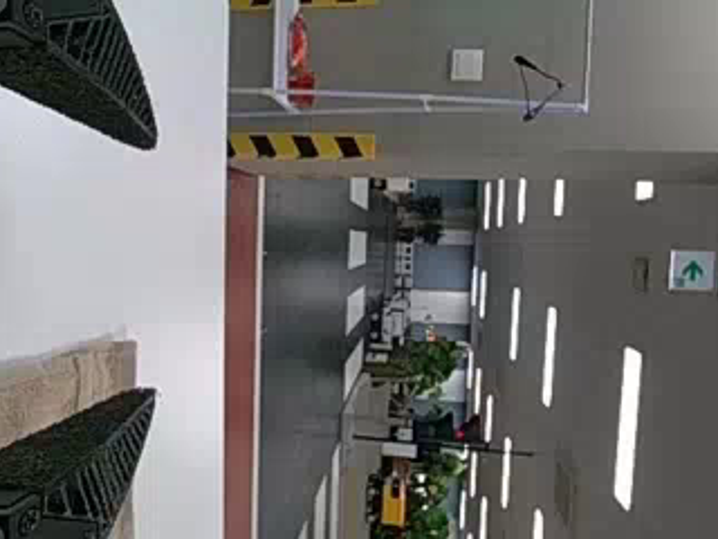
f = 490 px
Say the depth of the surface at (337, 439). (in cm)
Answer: Close to 623.0 cm.
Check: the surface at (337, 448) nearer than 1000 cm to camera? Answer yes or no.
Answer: yes
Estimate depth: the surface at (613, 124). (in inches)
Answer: It's about 75.5 in away.
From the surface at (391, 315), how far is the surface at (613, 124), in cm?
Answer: Roughly 848.0 cm.
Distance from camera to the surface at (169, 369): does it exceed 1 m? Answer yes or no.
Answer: no
